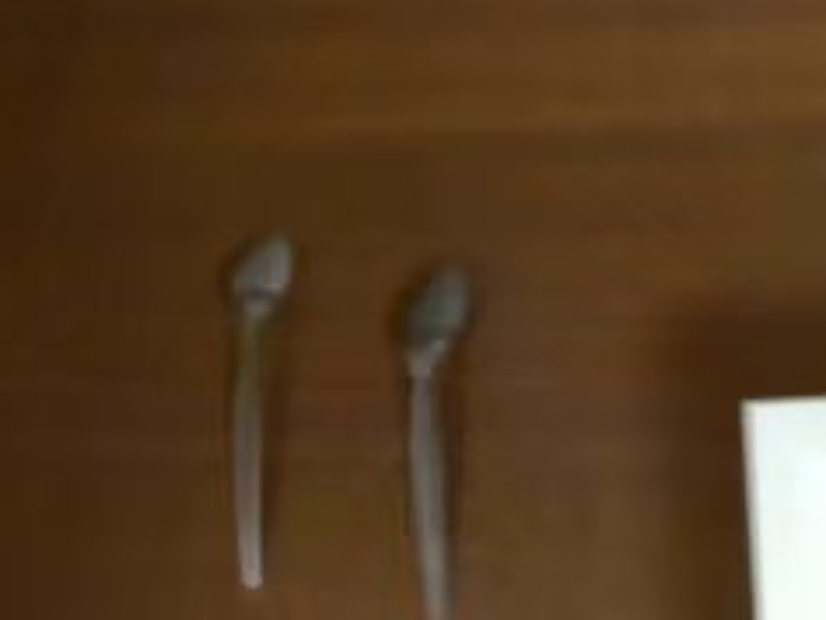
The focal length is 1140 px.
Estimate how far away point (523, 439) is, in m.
0.41
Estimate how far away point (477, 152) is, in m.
0.43
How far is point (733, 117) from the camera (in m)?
0.41
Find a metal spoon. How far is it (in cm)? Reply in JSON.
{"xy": [439, 317], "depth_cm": 42.7}
